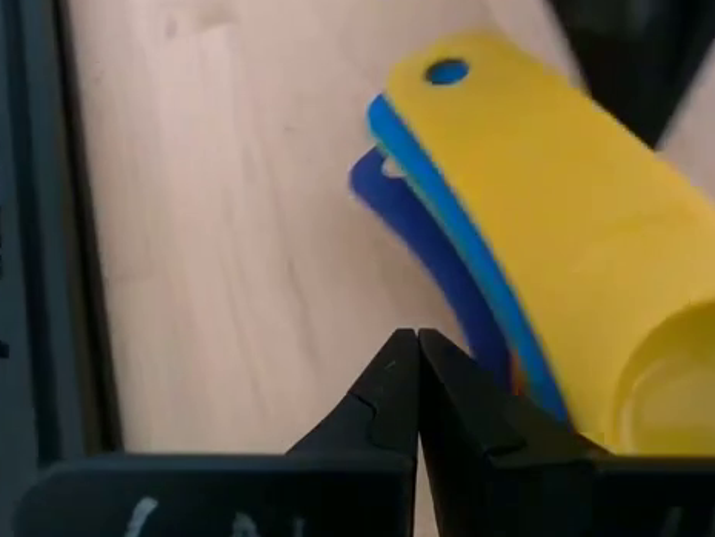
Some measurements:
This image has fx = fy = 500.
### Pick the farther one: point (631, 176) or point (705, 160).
Point (705, 160)

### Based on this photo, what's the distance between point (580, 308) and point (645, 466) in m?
0.046 meters

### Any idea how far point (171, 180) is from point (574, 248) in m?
0.129 meters

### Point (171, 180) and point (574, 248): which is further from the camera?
Point (171, 180)

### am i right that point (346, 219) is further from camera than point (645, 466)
Yes

